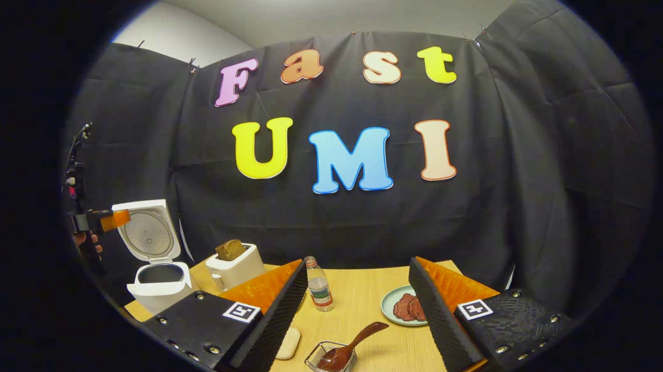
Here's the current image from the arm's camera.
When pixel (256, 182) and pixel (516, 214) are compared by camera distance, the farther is pixel (256, 182).
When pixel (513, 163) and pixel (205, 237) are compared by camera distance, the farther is pixel (205, 237).
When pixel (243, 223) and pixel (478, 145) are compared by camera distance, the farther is pixel (243, 223).
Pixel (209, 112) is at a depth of 89.1 cm.
